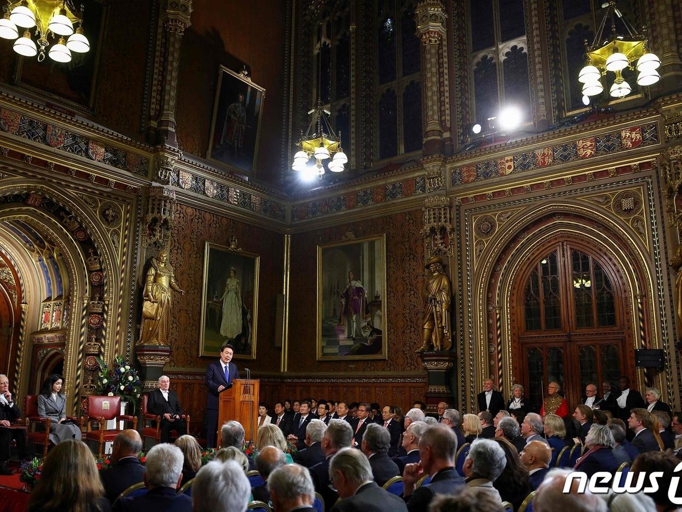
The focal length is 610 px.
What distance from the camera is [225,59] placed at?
1483 centimetres

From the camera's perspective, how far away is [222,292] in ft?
45.6

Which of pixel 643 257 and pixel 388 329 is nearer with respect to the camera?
pixel 643 257

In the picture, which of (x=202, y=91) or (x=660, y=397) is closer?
(x=660, y=397)

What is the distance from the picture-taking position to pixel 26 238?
12.4 m

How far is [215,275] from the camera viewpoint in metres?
13.8

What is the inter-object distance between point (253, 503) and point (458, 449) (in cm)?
415

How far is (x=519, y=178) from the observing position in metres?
12.2

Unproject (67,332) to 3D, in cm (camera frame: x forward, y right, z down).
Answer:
(1192, -534, 150)

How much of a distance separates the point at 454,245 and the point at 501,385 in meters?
2.98

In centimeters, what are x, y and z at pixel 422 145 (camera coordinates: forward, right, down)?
(1428, 190, -257)

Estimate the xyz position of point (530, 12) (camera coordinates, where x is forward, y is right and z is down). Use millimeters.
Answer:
(12964, 4008, -5151)

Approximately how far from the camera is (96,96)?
1215cm

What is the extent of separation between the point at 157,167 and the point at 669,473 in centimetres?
1145

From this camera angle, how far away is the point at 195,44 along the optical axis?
1412 cm

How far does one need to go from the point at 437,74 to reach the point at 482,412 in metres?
8.20

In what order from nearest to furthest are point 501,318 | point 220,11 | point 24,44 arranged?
point 24,44, point 501,318, point 220,11

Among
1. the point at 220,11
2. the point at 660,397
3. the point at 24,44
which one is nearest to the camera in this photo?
the point at 24,44

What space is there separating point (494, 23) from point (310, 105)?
201 inches

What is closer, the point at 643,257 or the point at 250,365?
the point at 643,257

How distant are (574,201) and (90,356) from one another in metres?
9.58

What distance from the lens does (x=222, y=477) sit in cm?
299

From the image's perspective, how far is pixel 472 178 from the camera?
42.1 ft
